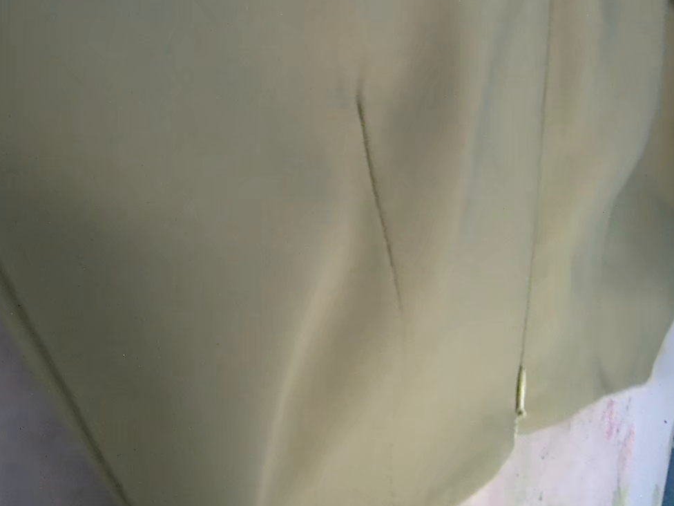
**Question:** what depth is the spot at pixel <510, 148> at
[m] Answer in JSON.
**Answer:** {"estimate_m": 0.154}

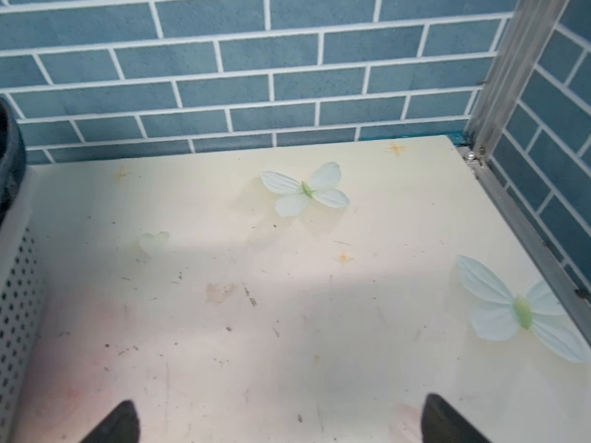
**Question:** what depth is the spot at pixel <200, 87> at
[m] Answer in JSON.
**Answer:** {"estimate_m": 0.419}

